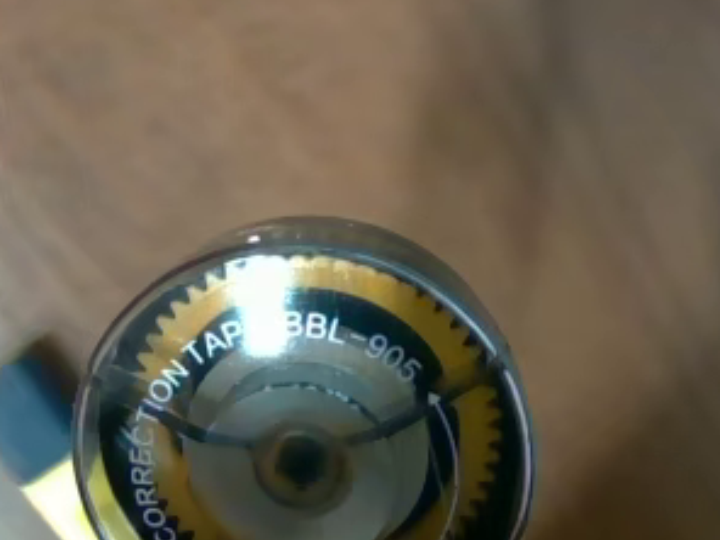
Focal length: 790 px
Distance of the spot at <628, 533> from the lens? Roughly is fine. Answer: Around 11 in
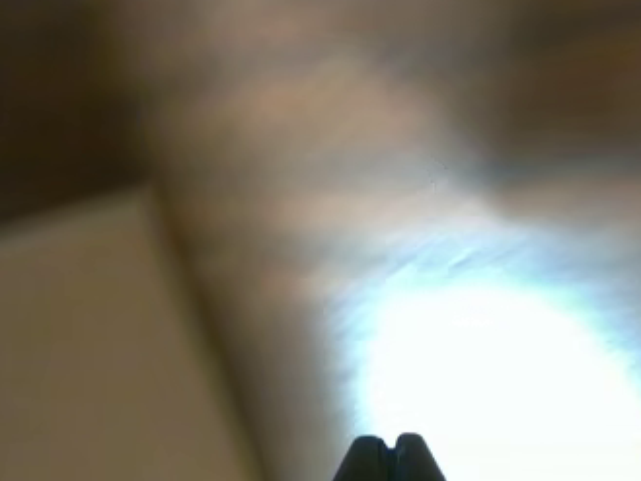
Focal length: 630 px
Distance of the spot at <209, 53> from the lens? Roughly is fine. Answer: Around 6 in
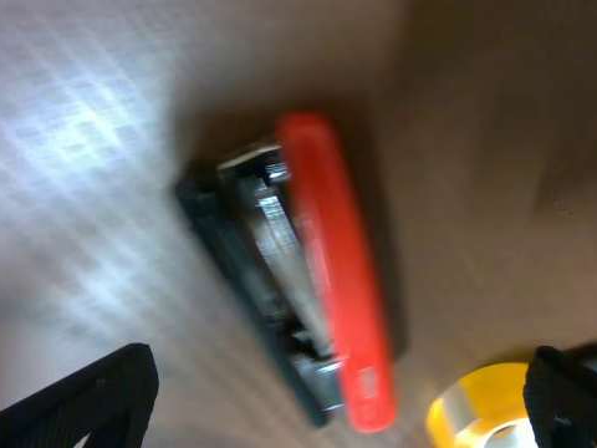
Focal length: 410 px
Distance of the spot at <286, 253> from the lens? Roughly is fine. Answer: Around 4 in
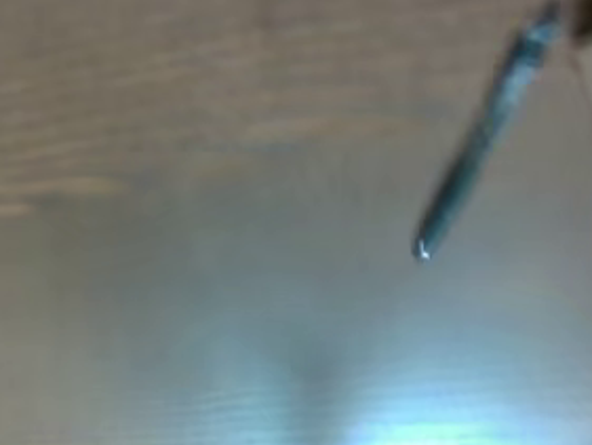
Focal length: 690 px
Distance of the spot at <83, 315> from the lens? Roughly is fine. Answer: Around 16 in
